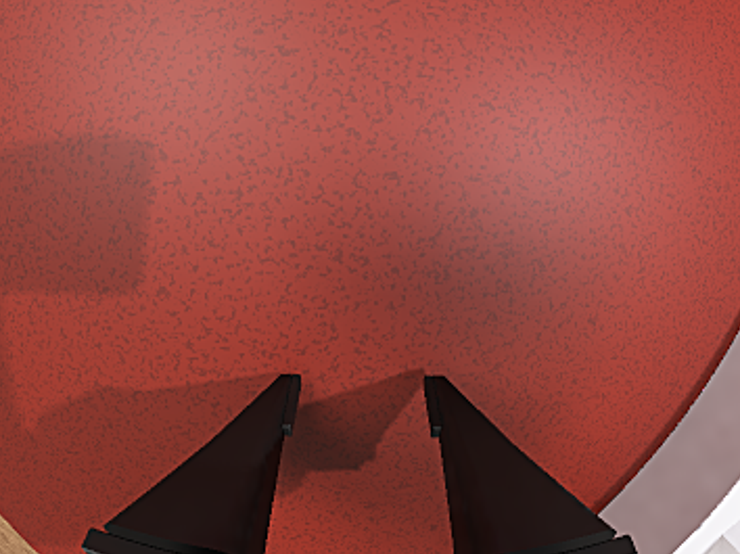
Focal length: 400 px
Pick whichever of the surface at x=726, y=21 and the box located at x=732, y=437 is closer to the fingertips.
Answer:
Comparing the surface at x=726, y=21 with the box located at x=732, y=437, the fingertips are nearer to the box located at x=732, y=437.
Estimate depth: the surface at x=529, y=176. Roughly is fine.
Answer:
By my estimate, the surface at x=529, y=176 is 106 millimetres from the camera.
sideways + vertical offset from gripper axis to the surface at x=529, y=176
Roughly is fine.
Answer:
Relative to where the gripper currently aims, the surface at x=529, y=176 lies 48 millimetres to the right and 57 millimetres up.
